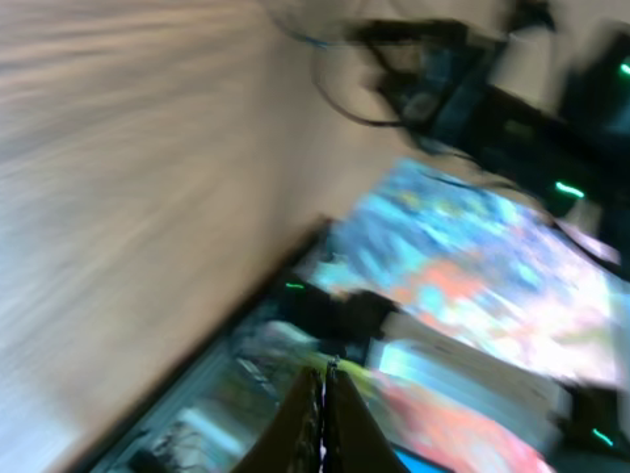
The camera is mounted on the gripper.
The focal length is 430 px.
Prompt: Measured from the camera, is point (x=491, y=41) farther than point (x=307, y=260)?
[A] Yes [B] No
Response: B

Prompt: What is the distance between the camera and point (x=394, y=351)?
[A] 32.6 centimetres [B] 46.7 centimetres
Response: B

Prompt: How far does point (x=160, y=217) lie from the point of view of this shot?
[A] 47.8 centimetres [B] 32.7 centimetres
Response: B

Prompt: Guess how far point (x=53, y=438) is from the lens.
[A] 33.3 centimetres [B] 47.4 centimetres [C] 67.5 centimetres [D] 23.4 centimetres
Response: A

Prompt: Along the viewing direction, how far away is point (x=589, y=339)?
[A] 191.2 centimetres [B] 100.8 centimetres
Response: B

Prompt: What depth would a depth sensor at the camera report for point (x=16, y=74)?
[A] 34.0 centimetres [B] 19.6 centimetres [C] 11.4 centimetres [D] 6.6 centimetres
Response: B

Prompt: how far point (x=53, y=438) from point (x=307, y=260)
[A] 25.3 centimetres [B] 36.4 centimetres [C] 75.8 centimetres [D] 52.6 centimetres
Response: B

